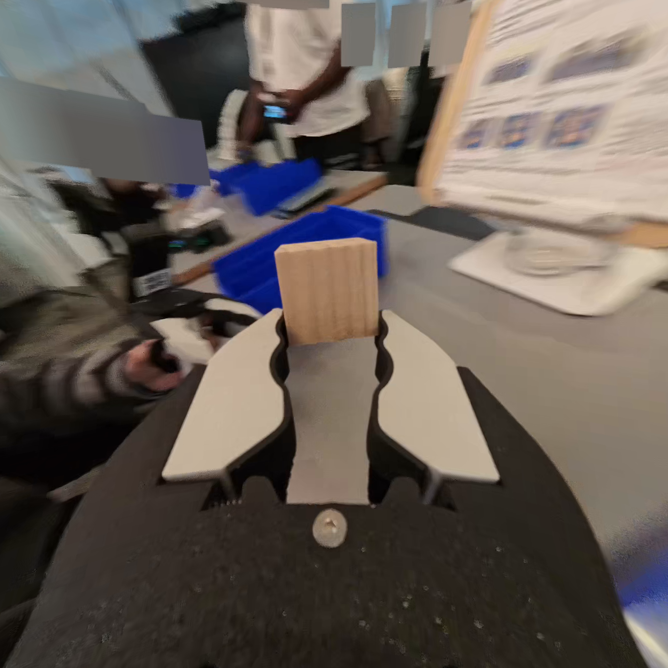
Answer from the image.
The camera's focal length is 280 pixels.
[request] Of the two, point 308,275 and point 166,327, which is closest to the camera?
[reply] point 308,275
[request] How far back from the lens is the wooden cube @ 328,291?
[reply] 11.2 cm
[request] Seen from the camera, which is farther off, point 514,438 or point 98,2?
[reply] point 98,2
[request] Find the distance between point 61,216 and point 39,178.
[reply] 48.1 cm
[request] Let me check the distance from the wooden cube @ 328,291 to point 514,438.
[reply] 7.7 cm
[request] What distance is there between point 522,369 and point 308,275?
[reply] 30.5 cm
